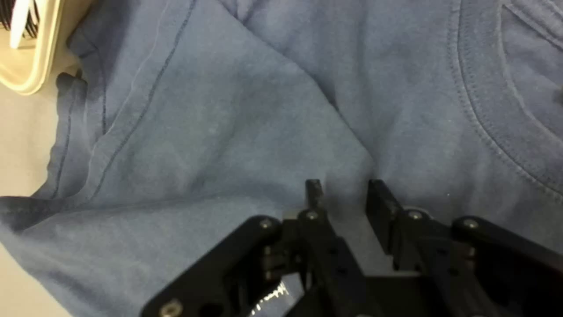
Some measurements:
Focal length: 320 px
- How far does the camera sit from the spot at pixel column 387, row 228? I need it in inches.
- approximately 5.5 inches
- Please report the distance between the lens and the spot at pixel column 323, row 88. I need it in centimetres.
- approximately 18.1 centimetres
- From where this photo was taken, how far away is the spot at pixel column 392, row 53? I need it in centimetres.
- approximately 16.5 centimetres
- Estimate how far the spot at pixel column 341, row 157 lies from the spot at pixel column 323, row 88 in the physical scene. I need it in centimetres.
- approximately 4.0 centimetres
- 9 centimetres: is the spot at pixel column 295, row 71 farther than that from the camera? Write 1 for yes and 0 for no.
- 1
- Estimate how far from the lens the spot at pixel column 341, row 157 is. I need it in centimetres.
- approximately 17.7 centimetres
